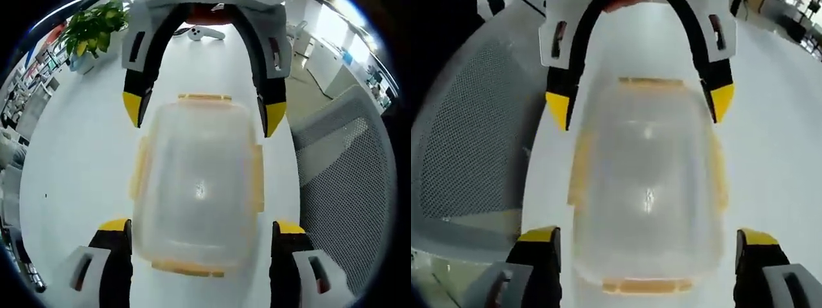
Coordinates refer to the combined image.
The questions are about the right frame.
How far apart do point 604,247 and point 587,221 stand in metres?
0.034

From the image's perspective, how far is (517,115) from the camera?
0.248 metres

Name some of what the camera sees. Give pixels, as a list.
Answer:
- chair (467, 137)

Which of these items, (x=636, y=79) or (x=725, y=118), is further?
(x=636, y=79)

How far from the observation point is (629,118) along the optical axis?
22.5cm

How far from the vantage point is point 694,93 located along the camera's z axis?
0.230 meters

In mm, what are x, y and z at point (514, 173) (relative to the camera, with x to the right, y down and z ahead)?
(-162, 29, 236)

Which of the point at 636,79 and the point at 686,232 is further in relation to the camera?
the point at 636,79

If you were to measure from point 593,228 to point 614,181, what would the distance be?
0.194 feet

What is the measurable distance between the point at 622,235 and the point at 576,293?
9.9 centimetres

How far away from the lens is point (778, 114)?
7.85 inches

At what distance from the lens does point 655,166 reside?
0.644ft

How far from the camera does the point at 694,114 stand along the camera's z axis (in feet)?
0.709

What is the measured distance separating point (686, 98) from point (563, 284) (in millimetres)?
301

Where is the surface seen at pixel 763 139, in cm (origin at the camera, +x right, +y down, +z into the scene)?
(21.7, -2.2, 18.7)

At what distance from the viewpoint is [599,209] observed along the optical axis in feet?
0.612

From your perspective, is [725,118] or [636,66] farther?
[636,66]

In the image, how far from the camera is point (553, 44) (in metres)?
0.089
